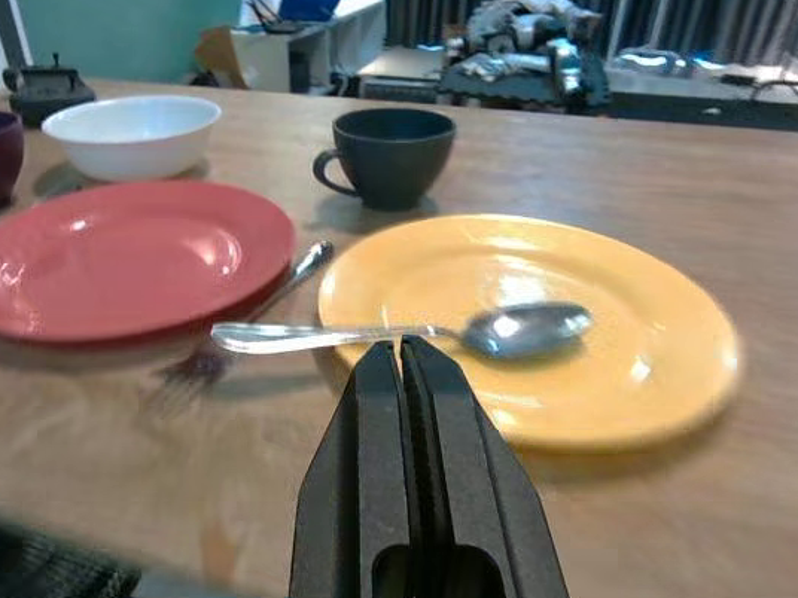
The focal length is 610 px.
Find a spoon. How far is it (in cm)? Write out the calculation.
Position in the image: (538, 328)
Endpoints: (228, 349), (589, 326)
Apparent span = √((589 - 228)² + (349 - 326)²) = 362 px
Physical span ≈ 18.1 cm
Depth = focal length × physical span / apparent span = 610 × 18.1 / 362 = 30.5 cm
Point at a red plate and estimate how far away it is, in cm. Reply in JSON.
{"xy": [134, 258], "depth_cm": 40.9}
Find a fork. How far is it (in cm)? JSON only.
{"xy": [207, 362], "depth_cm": 31.2}
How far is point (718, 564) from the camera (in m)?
0.213
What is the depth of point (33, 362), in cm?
32.3
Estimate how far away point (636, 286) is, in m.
0.347
